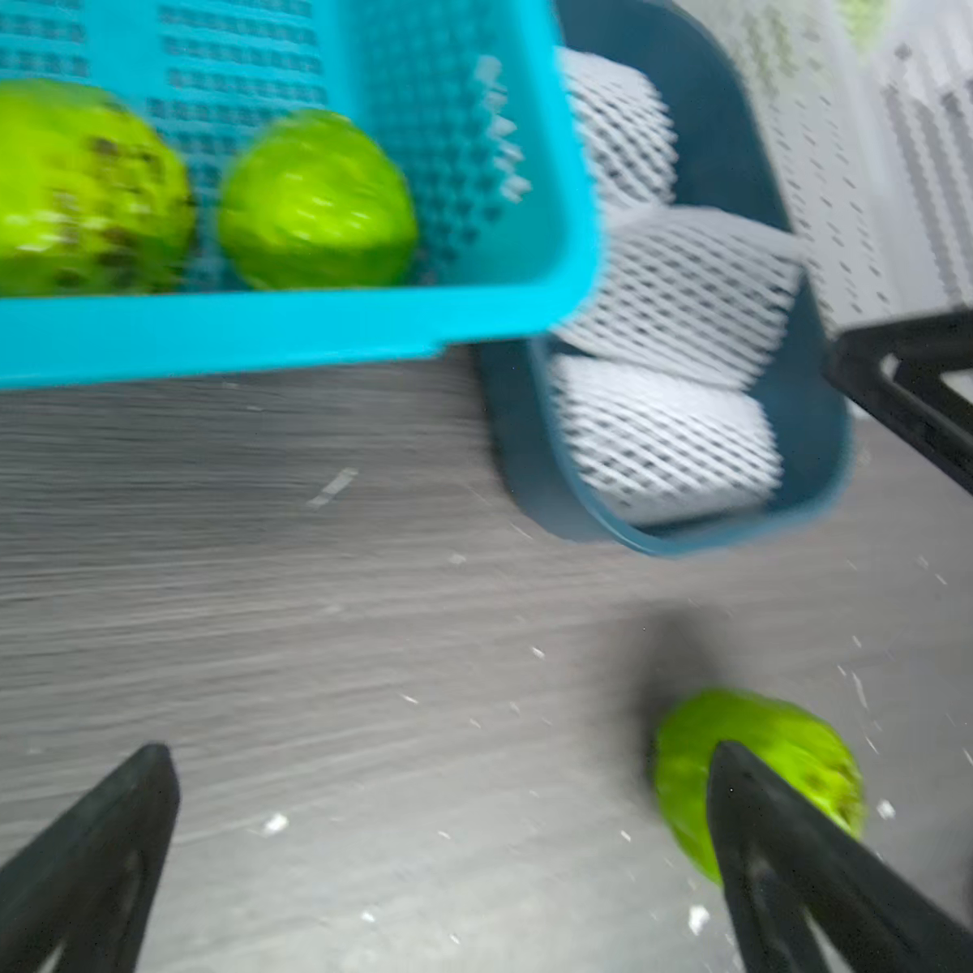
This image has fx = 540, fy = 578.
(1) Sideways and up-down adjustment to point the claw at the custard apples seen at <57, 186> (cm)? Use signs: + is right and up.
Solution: [-10.0, 8.5]
